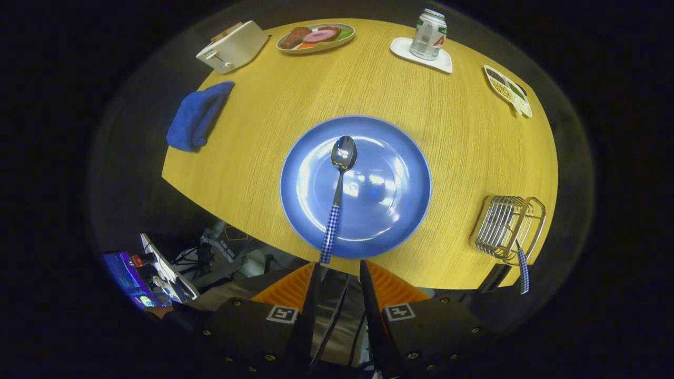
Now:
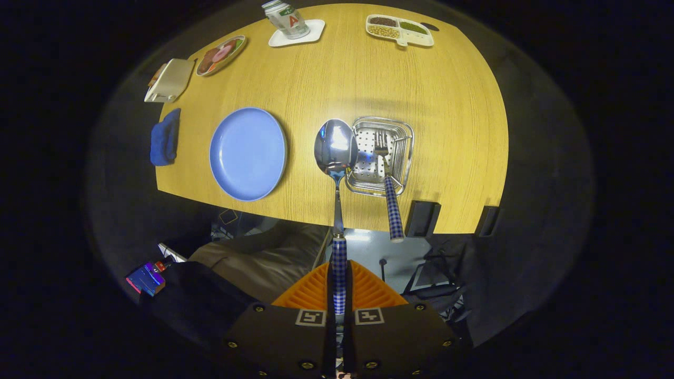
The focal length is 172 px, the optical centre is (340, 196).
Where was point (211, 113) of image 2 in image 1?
[290, 102]
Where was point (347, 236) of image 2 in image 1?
hidden
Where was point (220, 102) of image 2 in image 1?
[310, 93]
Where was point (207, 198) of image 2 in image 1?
[241, 223]
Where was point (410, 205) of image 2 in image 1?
[493, 270]
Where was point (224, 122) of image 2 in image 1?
[327, 122]
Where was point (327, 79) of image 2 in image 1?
[465, 126]
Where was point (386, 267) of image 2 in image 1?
hidden
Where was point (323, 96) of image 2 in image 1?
[462, 145]
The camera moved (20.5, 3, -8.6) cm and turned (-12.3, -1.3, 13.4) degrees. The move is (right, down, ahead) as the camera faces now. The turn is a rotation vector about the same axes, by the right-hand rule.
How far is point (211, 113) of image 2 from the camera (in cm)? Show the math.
Same point in image 1: (290, 102)
Lens distortion: too large to triangulate
Depth ≈ 30.5 cm
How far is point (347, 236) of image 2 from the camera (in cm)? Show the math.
Same point in image 1: hidden, so can't triangulate
Depth ≈ 119.4 cm
